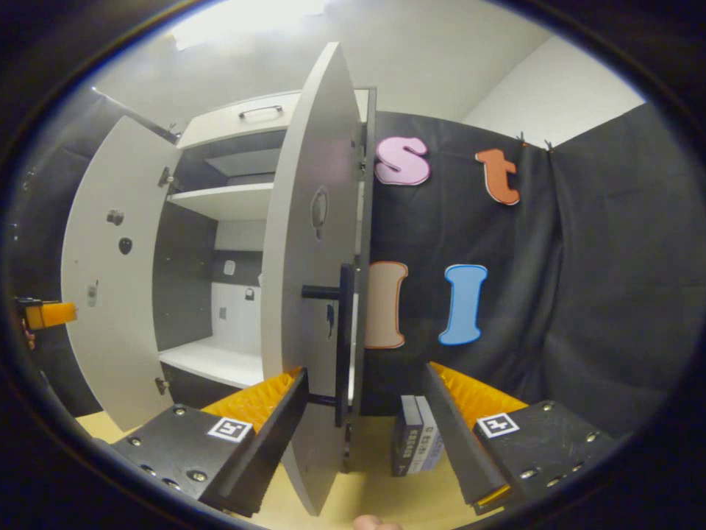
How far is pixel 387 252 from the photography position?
2.279ft

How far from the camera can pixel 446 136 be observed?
71.8 cm

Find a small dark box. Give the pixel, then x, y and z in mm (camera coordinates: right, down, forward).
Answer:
[417, 435], at (127, 395, 348)

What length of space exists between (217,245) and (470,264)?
805 mm

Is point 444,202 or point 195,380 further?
point 444,202

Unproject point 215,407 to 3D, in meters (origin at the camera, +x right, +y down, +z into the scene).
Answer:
(-0.069, 0.078, 0.080)

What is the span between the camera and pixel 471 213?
675mm

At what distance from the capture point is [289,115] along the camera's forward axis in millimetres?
387

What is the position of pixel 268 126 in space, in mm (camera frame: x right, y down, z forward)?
(-180, -328, 388)

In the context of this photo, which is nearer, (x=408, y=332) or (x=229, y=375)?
(x=229, y=375)

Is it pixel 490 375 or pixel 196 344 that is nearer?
pixel 196 344

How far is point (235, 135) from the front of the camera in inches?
15.71

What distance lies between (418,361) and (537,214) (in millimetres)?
734

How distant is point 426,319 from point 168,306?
2.391 feet

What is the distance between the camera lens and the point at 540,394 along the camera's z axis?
0.544 metres

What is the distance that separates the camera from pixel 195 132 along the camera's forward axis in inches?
15.71

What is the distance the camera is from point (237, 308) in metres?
0.652

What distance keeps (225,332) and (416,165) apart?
2.875 feet
